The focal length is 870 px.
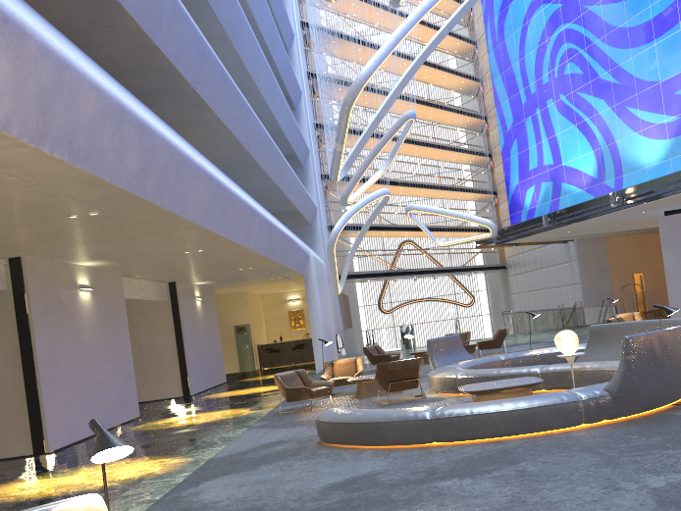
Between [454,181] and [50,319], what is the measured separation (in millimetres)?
41490

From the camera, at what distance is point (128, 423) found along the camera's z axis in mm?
19236

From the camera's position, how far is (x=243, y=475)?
386 inches

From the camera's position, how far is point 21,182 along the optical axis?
365 inches

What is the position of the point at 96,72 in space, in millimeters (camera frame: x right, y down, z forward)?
(-2559, -1922, 9433)

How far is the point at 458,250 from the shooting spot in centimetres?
5425

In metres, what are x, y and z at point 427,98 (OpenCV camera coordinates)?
(5.35, -9.60, 53.86)

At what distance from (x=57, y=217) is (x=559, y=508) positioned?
804cm

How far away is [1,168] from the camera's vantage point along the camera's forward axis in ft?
27.8

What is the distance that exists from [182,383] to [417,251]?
2646cm

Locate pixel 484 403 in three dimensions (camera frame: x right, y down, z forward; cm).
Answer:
(167, 172, 997)

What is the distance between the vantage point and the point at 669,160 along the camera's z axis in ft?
93.7

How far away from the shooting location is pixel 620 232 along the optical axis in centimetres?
4405

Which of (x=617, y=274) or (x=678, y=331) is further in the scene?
(x=617, y=274)

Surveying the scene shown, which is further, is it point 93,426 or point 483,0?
point 483,0

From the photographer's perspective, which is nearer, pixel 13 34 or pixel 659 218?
pixel 13 34

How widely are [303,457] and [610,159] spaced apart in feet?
80.7

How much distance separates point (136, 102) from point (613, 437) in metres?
7.14

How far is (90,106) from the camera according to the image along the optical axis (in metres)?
8.74

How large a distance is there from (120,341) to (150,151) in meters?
9.86

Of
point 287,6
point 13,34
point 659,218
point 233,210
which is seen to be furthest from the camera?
point 287,6

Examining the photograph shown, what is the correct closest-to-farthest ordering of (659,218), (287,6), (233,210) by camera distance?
(233,210) → (659,218) → (287,6)

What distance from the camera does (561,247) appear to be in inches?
1858
